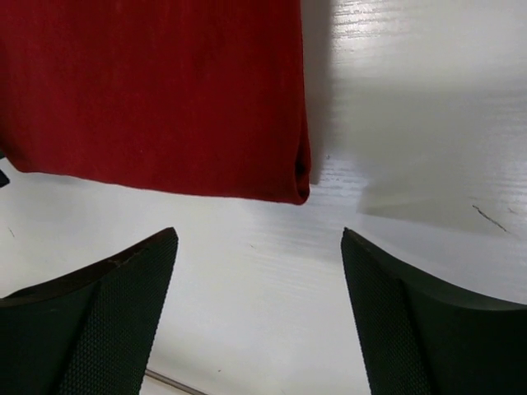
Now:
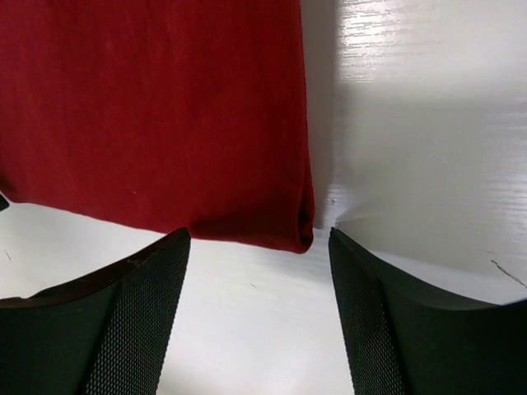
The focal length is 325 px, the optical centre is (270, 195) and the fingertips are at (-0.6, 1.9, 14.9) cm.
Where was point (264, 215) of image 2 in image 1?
[264, 167]
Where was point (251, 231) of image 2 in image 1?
[252, 185]
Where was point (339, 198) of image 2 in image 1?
[334, 154]
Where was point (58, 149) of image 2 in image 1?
[67, 112]
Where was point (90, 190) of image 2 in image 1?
[98, 152]
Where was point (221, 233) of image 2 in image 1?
[223, 189]
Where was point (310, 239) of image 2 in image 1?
[306, 192]
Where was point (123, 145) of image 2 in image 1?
[131, 104]
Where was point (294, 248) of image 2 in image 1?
[292, 200]
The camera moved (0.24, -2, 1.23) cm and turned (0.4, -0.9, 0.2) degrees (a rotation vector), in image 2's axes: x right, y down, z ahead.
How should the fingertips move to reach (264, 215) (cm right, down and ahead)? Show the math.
Same point in image 1: (264, 167)
Lens distortion: small
With the camera's turn undone = (264, 167) rotated by (-0.4, 0.9, -0.2) degrees = (269, 169)
Shift in y = 169 - 215 = -46 px
Pixels from centre = 169 - 195 = -26 px
Depth = (focal length · move down - pixels from centre · move ahead) / shift = (325 · (-2) - (-26) · 1.23) / (-46) = (-650 - (-31.98)) / (-46) = -618.02 / (-46) = 13.4 cm
Right of the camera = (x - centre x) · depth / focal length = (264 - 270) · 13.4 / 325 = -0.2 cm
Down from the camera = (y - centre y) · depth / focal length = (215 - 195) · 13.4 / 325 = 0.8 cm
From the fingertips = (right, down, depth) - fingertips = (-0.2, 0.8, 13.4) - (-0.6, 1.9, 14.9) = (0.4, -1.1, -1.5) cm
Is that point where the fingertips would close? no
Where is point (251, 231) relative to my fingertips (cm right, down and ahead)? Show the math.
Same point in image 1: (252, 185)
Lens distortion: small
With the camera's turn undone = (252, 185) rotated by (-0.4, 0.9, -0.2) degrees = (257, 187)
Shift in y = 187 - 231 = -44 px
Pixels from centre = 187 - 195 = -8 px
Depth = (focal length · move down - pixels from centre · move ahead) / shift = (325 · (-2) - (-8) · 1.23) / (-44) = (-650 - (-9.84)) / (-44) = -640.16 / (-44) = 14.5 cm
Right of the camera = (x - centre x) · depth / focal length = (251 - 270) · 14.5 / 325 = -0.8 cm
Down from the camera = (y - centre y) · depth / focal length = (231 - 195) · 14.5 / 325 = 1.6 cm
From the fingertips = (right, down, depth) - fingertips = (-0.8, 1.6, 14.5) - (-0.6, 1.9, 14.9) = (-0.2, -0.3, -0.4) cm
Is that point where the fingertips would close? yes
